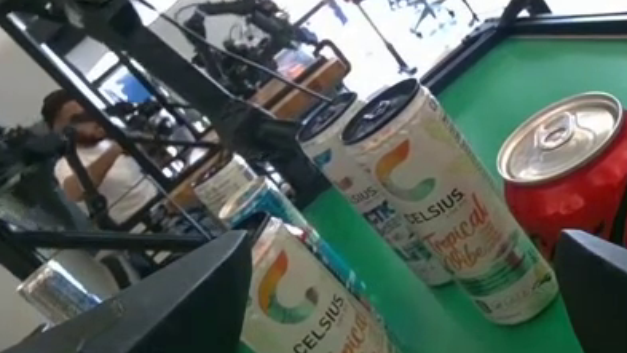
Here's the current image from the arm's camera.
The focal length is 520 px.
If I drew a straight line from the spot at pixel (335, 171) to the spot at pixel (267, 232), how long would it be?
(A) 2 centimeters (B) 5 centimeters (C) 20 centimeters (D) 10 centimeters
D
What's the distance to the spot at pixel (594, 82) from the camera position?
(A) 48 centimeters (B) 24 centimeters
A
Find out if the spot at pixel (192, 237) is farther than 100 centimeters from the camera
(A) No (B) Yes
A
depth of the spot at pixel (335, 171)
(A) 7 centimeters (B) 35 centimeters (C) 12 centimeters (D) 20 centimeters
B
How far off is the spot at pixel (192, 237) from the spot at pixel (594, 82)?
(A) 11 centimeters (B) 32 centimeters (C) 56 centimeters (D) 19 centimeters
C
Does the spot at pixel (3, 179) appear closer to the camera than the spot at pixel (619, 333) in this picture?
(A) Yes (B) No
B
